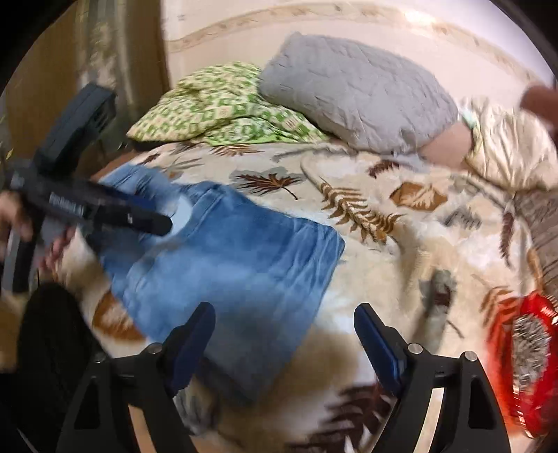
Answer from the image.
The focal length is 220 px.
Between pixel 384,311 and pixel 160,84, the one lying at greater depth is pixel 160,84.
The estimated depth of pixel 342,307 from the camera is 19.4 cm.
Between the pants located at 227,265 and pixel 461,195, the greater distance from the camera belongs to pixel 461,195.
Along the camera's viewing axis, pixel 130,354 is 16.5 cm out.
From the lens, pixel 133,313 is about 16.8 cm away.
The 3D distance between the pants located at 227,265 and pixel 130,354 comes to 15.2 cm.
